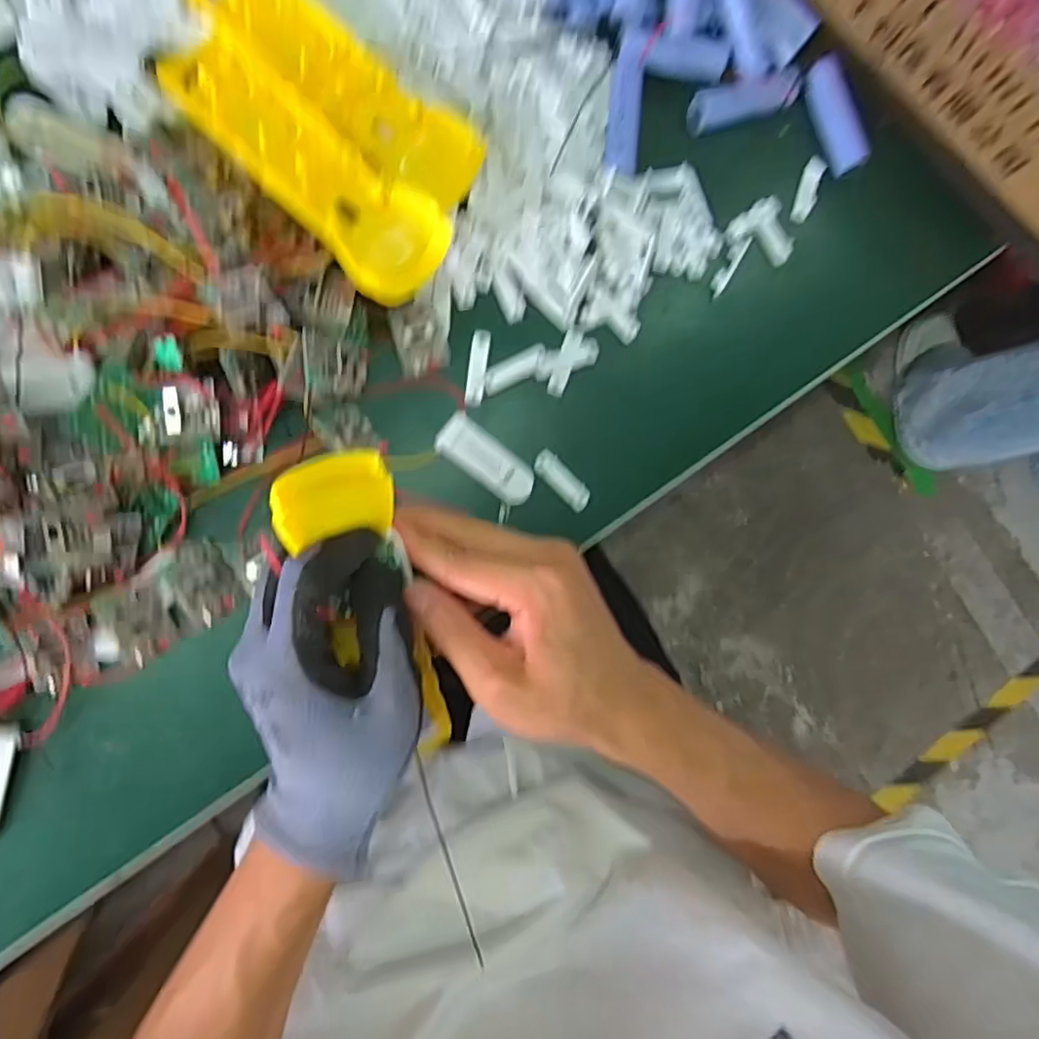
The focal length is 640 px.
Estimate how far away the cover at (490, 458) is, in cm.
35.0
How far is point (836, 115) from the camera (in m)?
0.384
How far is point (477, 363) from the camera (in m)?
0.352
